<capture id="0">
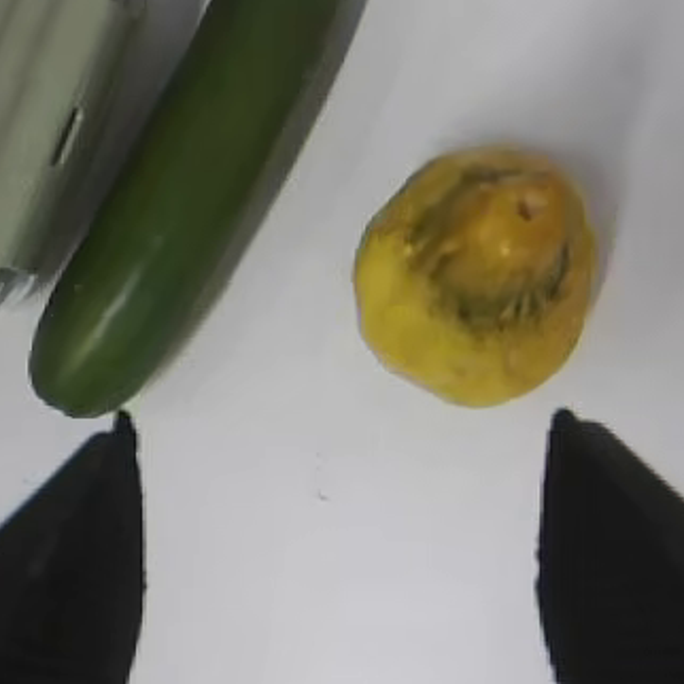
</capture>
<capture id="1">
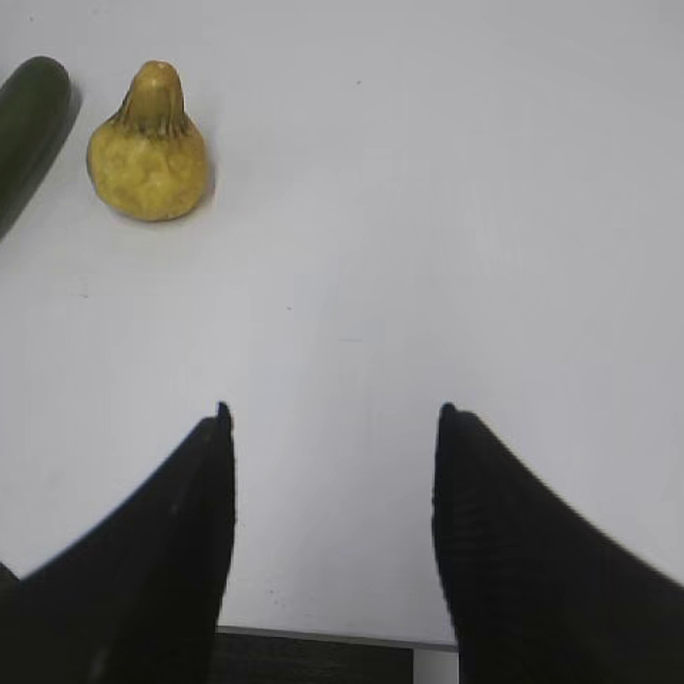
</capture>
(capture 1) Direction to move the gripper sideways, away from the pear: right.
